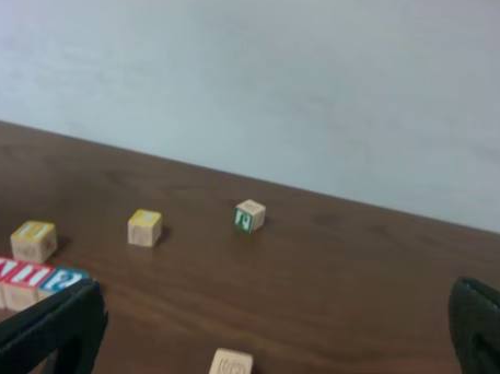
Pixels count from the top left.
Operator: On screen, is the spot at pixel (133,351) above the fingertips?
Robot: no
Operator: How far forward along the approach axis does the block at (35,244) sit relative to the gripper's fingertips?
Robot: 21.9 centimeters
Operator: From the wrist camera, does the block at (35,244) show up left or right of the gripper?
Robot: left
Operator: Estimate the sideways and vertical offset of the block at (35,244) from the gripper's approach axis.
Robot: 23.8 centimeters left / 13.8 centimeters down
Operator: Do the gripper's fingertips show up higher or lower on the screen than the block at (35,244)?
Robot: lower
